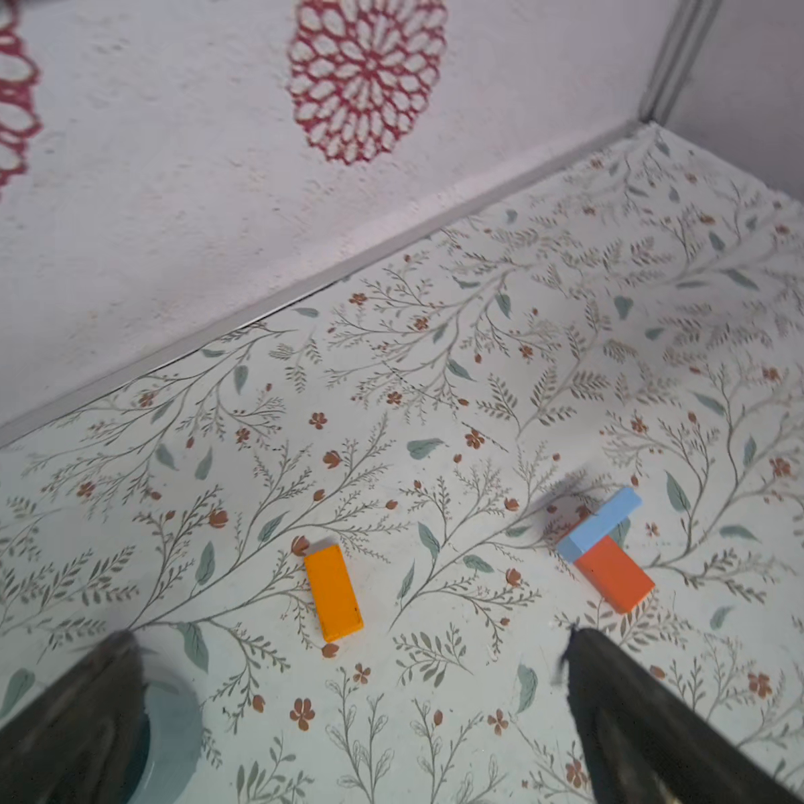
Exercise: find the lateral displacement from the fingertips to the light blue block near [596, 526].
right: 167 millimeters

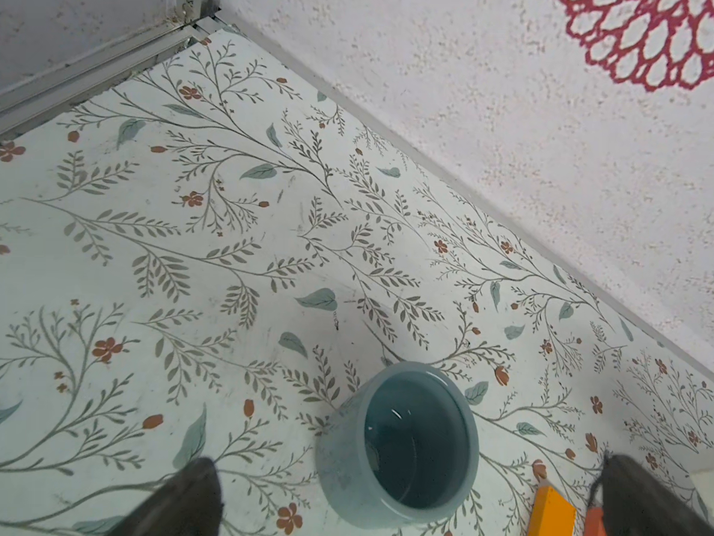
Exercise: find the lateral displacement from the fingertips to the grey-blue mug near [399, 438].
left: 9 millimeters

